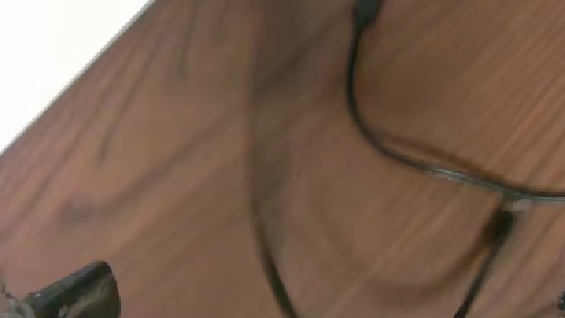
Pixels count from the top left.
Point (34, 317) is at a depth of 0.075m.
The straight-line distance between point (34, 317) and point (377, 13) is 0.243m.
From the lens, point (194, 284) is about 0.270m away.
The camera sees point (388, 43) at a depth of 0.261m.
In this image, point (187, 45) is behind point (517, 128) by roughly 0.072m.
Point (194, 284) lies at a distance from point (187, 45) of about 0.153m.
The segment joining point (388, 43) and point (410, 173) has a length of 0.080m.
